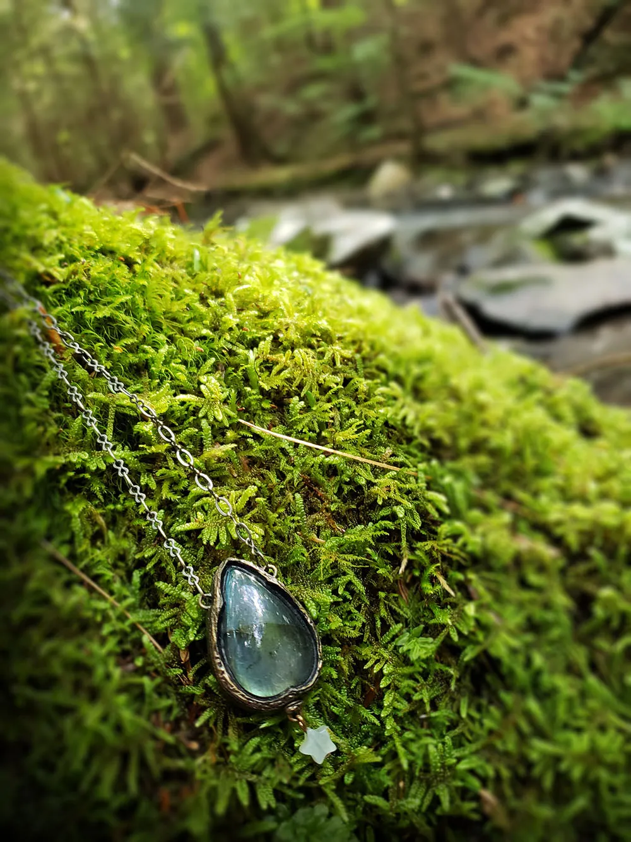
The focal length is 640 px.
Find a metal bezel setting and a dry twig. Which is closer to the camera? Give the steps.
Metal bezel setting: at (219, 662), depth ≈ 13.4 cm
Dry twig: at (325, 449), depth ≈ 16.3 cm
Depths: 13.4 < 16.3
Answer: metal bezel setting
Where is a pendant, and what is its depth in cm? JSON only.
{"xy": [261, 639], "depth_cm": 14.0}
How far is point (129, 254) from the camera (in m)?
0.166
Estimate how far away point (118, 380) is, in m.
0.153
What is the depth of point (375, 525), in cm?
16.0
